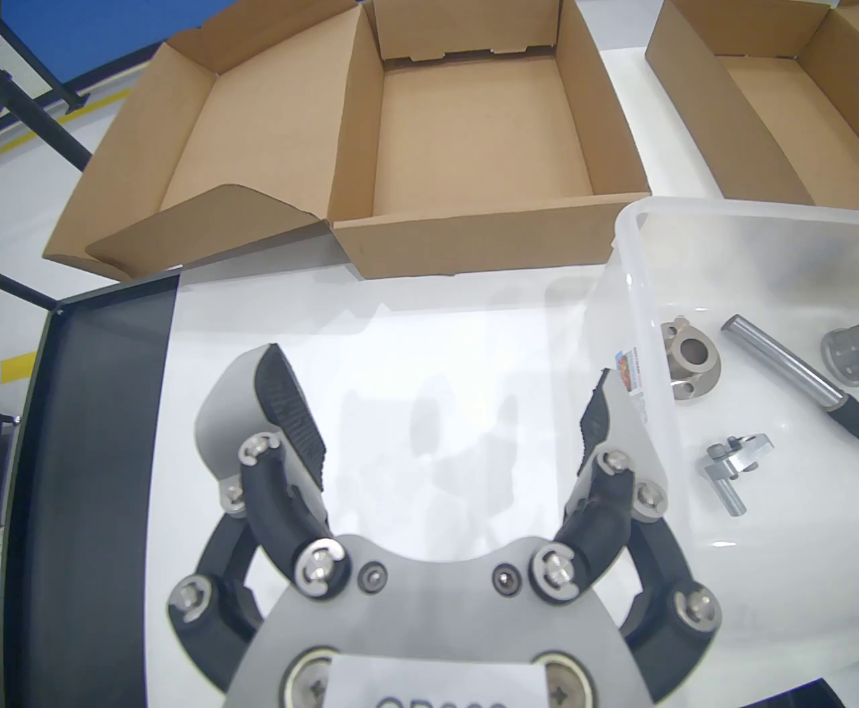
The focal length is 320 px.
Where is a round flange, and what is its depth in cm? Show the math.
Position in the image: (690, 363)
Edges: (686, 319), (700, 397)
Span in the image = √((700 - 686)² + (397 - 319)²) = 79 px
Real span ≈ 5.5 cm
Distance = focal length · real span / span in the image = 320 · 5.5 / 79 = 22.3 cm
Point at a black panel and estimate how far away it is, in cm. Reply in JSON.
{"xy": [86, 468], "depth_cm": 27.1}
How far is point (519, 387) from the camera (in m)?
0.23
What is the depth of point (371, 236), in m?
0.22
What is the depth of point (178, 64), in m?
0.32
